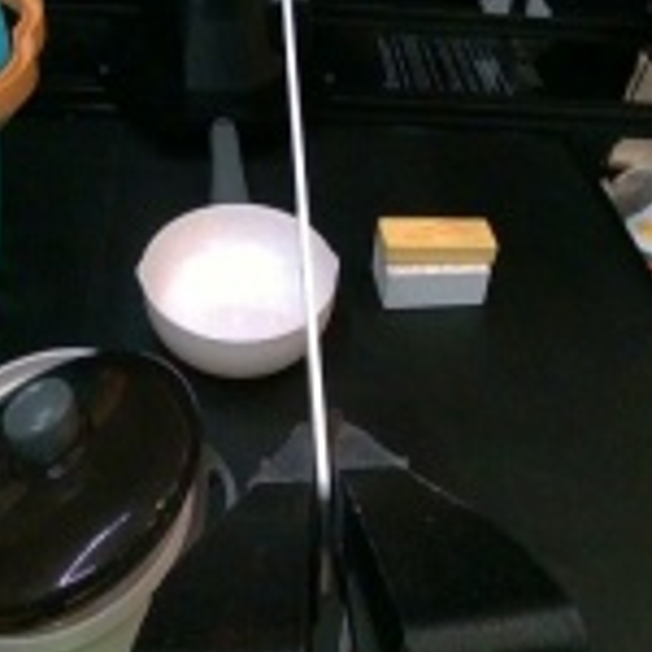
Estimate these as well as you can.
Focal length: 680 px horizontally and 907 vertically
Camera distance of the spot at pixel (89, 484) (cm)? 21.4 centimeters
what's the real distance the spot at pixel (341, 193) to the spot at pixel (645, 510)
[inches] 8.4 inches
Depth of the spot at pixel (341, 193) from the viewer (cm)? 41.4 centimeters
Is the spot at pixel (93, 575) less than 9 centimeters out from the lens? Nope
